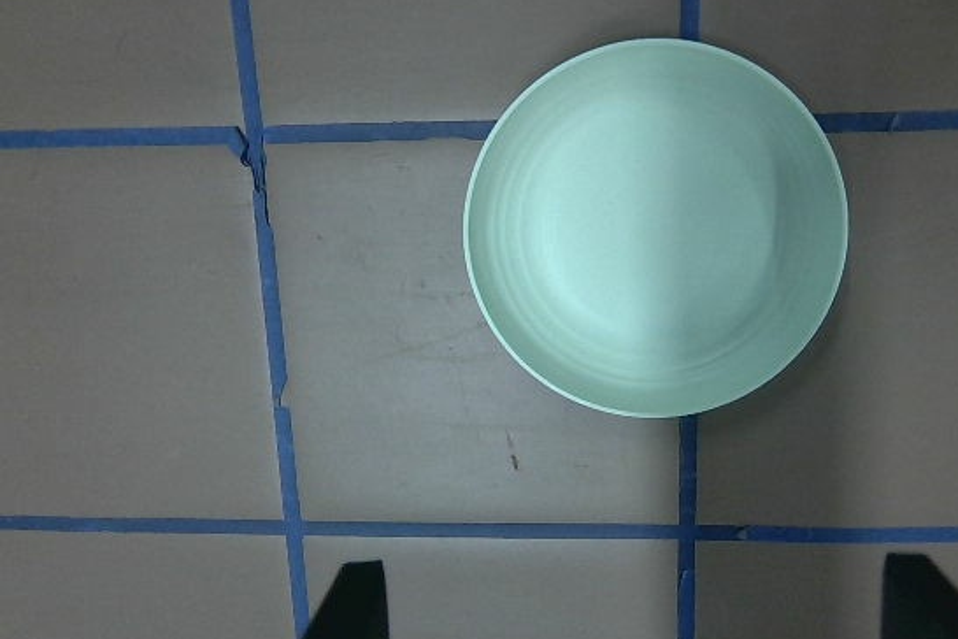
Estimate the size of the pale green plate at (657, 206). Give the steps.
Physical size ≈ 20.0 cm
Opposite edges: (464, 227), (846, 227)
Size in the image = 846 - 464 = 382 px
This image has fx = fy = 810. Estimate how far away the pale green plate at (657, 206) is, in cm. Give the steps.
Depth = focal length * physical size / size in the image = 810 * 20.0 / 382 = 42.4 cm
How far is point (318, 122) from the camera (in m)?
0.449
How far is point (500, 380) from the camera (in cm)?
47.6
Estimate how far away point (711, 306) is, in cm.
45.5
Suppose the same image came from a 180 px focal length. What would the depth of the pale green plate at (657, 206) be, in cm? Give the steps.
Depth = focal length * physical size / size in the image = 180 * 20.0 / 382 = 9.4 cm
